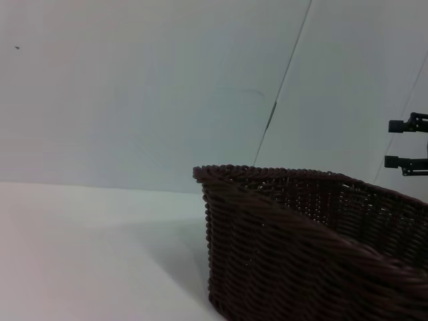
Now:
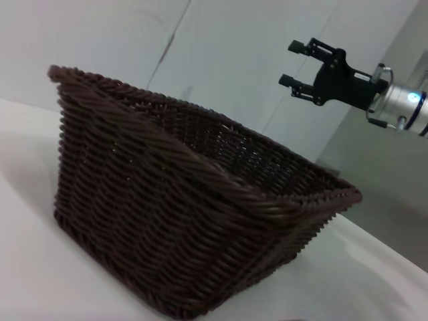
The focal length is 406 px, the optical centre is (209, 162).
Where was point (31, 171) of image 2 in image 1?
[178, 256]
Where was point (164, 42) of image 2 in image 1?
[268, 111]
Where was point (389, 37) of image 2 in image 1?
out of view
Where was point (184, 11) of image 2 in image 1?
[283, 79]
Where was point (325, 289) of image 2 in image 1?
out of view
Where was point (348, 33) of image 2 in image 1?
out of view
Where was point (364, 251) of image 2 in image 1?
out of view
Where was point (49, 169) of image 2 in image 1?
[191, 251]
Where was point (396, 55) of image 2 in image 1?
out of view
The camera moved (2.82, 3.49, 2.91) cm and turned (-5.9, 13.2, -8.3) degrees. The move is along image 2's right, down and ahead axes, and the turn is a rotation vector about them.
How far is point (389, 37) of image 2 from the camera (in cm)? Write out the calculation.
Same point in image 1: out of view, so can't triangulate
Depth ~ 117.7 cm
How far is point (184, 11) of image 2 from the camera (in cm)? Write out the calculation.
Same point in image 1: (283, 79)
Lens distortion: small
Without the rotation = (283, 79) rotated by (5.9, -13.2, 8.3) degrees = (204, 41)
Shift in y = 41 - 11 = 30 px
Pixels from centre = 41 - 162 = -121 px
Depth = (focal length * move down - pixels from centre * move ahead) / shift = (406 * 3.49 - (-121) * 2.91) / 30 = (1416.94 - (-352.11)) / 30 = 1769.05 / 30 = 59.0 cm
